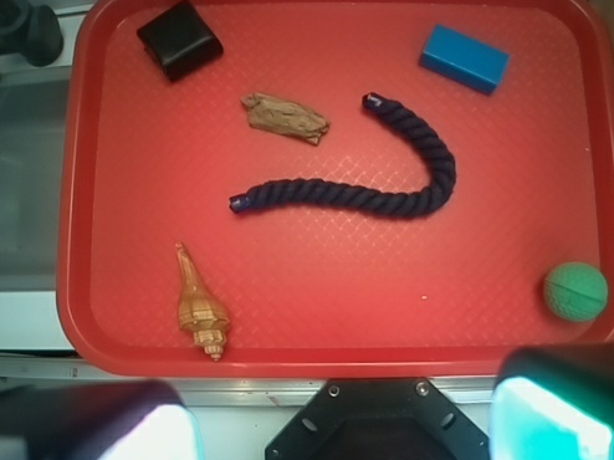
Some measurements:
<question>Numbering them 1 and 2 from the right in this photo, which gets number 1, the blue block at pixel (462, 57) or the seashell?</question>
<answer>the blue block</answer>
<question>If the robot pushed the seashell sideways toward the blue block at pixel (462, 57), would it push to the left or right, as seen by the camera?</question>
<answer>right</answer>
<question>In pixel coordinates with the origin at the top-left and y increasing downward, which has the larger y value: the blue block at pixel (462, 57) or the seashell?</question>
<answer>the seashell</answer>
